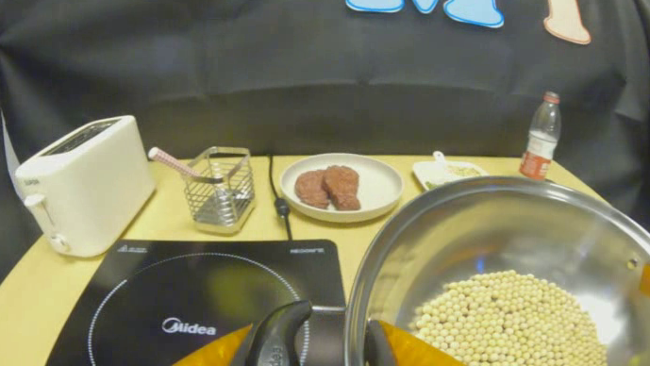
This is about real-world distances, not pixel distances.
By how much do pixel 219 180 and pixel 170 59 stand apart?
38.3 centimetres

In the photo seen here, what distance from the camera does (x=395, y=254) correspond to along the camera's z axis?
0.192 m

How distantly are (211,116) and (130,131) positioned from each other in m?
0.199

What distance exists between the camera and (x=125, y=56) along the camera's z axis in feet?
1.664

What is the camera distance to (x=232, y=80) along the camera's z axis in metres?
0.579

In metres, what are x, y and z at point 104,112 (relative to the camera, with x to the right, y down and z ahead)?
(-0.523, -0.201, 0.563)

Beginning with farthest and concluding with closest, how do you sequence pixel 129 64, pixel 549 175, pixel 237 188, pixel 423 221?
pixel 549 175, pixel 129 64, pixel 237 188, pixel 423 221

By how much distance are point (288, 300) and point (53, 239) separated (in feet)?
1.268

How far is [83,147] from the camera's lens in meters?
0.328

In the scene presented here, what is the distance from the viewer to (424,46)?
22.18 inches

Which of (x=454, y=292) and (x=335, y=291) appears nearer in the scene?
(x=454, y=292)

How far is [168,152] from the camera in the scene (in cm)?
64.4

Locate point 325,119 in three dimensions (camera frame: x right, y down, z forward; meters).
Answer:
(0.003, -0.155, 0.634)

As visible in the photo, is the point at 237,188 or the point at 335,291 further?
the point at 237,188

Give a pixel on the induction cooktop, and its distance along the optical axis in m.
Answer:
(175, 306), 0.239 m

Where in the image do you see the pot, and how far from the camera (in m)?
(515, 248), 0.242 m

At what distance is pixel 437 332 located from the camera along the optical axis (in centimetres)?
18.8

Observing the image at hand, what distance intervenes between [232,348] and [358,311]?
6.4 centimetres

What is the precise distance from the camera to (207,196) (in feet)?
1.332
